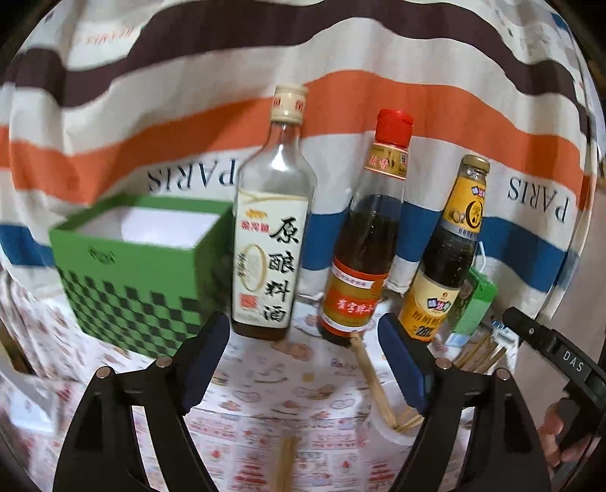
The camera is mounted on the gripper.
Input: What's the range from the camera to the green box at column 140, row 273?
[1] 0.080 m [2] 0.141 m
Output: [2] 0.141 m
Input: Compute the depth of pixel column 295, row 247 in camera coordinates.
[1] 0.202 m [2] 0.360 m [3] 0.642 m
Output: [1] 0.202 m
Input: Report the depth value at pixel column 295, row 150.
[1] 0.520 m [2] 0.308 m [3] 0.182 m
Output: [3] 0.182 m
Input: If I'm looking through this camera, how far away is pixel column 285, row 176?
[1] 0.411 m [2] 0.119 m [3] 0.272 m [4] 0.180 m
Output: [4] 0.180 m
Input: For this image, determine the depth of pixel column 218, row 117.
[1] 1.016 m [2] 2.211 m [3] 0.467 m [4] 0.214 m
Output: [4] 0.214 m
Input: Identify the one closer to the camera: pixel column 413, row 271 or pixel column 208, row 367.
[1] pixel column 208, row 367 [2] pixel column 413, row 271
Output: [1] pixel column 208, row 367
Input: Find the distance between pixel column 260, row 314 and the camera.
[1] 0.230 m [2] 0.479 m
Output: [1] 0.230 m
